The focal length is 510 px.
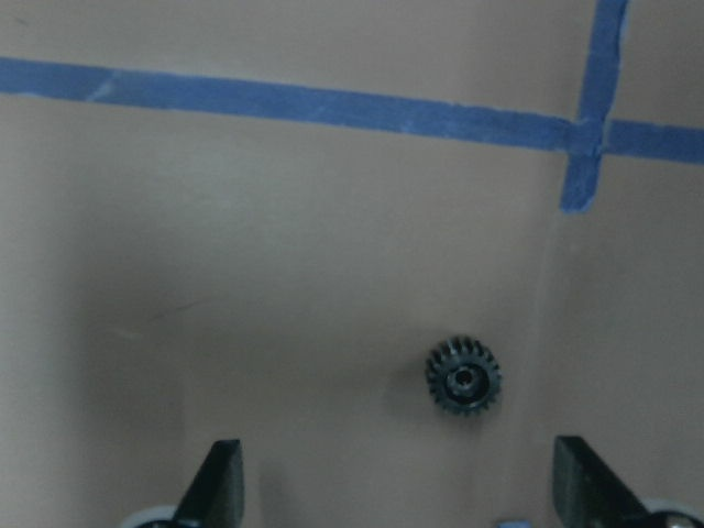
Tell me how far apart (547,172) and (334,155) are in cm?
5.9

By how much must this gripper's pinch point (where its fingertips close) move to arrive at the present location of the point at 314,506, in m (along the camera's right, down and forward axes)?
(-0.025, 0.018, 0.000)

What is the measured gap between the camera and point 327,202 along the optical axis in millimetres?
143

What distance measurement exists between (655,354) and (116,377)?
161mm

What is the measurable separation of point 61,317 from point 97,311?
11 millimetres

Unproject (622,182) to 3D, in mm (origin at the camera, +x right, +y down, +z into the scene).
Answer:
(74, -23, 142)

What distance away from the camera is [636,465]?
0.518 ft

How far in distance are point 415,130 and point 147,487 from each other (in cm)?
13.6

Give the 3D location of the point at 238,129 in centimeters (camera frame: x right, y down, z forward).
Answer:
(-3.3, -3.7, 14.0)

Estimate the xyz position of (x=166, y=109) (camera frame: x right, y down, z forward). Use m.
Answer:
(-0.052, -0.042, 0.139)

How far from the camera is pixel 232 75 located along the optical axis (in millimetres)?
137

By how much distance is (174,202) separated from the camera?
0.144 meters

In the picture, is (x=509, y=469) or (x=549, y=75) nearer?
(x=549, y=75)

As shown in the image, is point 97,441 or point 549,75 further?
point 97,441

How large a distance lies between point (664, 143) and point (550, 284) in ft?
0.161

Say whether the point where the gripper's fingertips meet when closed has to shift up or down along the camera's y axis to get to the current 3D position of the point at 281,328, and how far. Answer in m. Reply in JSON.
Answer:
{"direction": "up", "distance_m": 0.039}

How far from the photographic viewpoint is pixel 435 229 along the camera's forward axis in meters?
0.144

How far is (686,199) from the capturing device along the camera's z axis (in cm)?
14.3

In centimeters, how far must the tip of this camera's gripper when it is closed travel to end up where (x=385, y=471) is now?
0.7

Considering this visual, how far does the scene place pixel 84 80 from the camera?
0.138 meters

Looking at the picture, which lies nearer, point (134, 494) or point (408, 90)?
point (408, 90)

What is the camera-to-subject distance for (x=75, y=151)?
14.1 centimetres

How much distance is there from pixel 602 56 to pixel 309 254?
0.096 metres

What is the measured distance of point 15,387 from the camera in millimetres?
154

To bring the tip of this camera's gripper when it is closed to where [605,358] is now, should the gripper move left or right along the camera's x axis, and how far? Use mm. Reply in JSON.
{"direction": "right", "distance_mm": 62}
